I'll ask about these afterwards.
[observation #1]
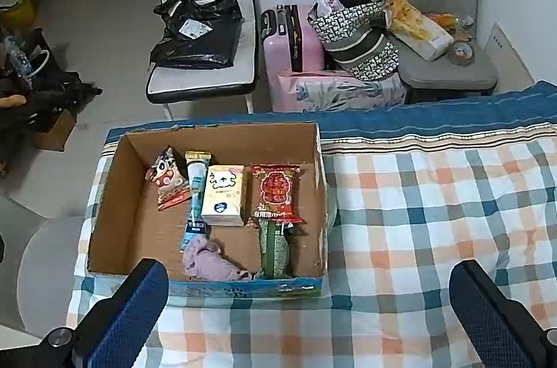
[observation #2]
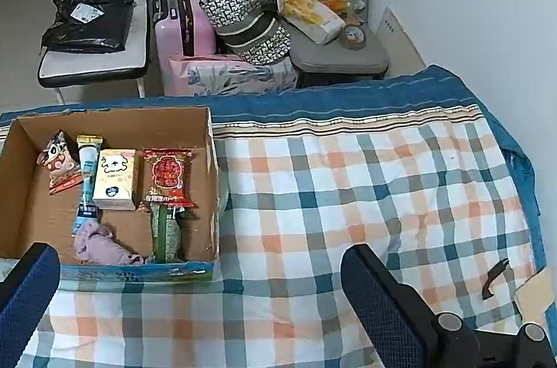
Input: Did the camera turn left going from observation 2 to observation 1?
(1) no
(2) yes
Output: (2) yes
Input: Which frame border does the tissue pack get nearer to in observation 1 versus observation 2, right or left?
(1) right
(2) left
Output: (1) right
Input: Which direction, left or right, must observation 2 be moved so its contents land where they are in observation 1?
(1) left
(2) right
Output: (2) right
